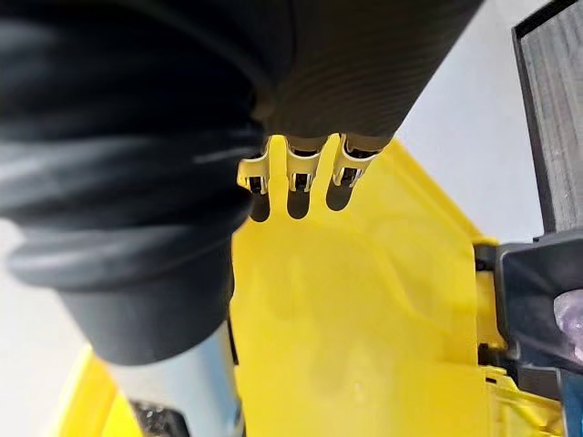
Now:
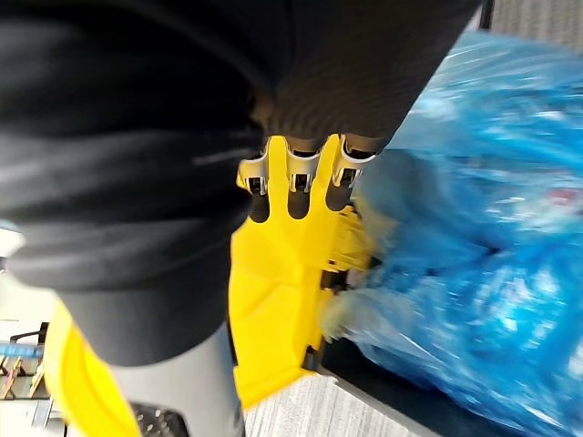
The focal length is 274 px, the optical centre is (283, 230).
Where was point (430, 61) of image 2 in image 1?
on the gripper
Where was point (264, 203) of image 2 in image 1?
on the gripper
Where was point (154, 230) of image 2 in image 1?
on the gripper
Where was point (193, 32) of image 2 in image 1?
on the gripper
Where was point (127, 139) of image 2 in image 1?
on the gripper
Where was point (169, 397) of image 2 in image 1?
on the gripper
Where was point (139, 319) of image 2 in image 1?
on the gripper
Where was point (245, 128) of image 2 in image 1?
on the gripper
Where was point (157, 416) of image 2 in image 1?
on the gripper
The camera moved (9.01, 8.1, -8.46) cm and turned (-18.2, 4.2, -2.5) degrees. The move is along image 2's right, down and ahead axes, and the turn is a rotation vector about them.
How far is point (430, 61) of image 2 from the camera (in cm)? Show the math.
Same point in image 1: it moves with the camera, so can't triangulate
Depth ≈ 6.2 cm
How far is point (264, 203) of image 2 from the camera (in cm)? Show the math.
Same point in image 1: it moves with the camera, so can't triangulate
Depth ≈ 17.4 cm
